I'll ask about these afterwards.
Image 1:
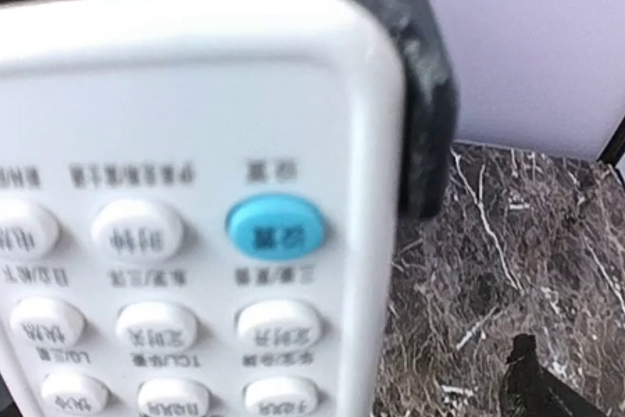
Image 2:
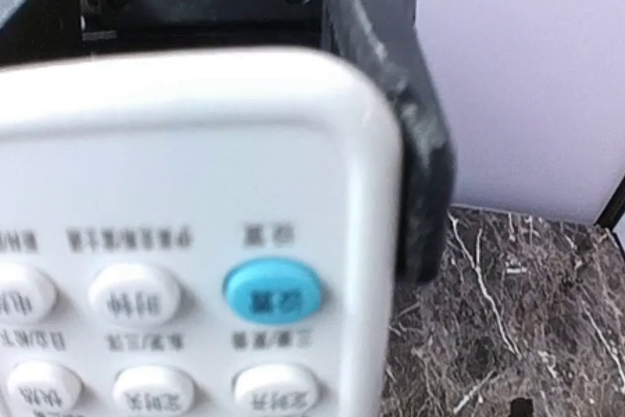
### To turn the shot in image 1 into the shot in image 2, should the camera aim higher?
yes

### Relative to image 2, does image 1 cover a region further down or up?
down

